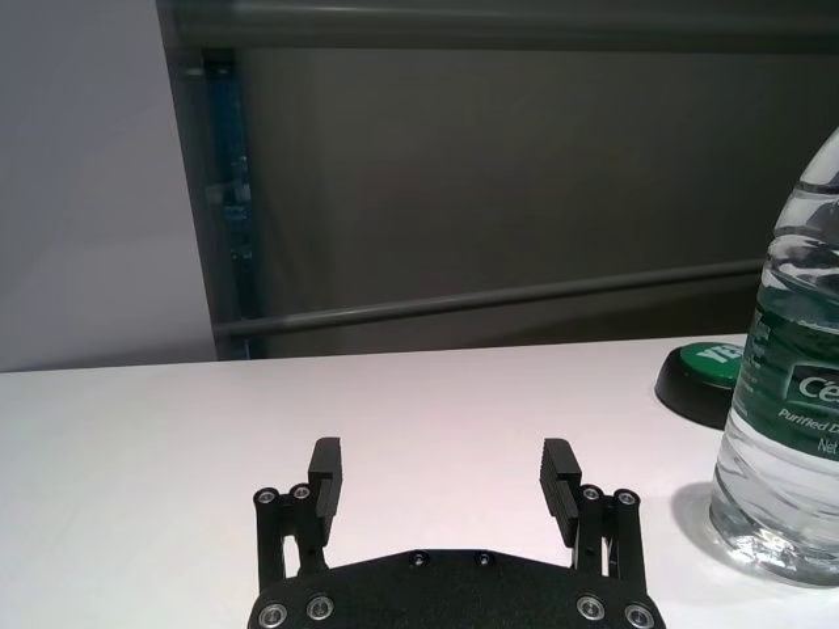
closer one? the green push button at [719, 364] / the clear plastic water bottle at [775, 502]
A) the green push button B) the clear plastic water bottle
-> B
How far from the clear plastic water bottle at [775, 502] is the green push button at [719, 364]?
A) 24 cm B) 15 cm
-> B
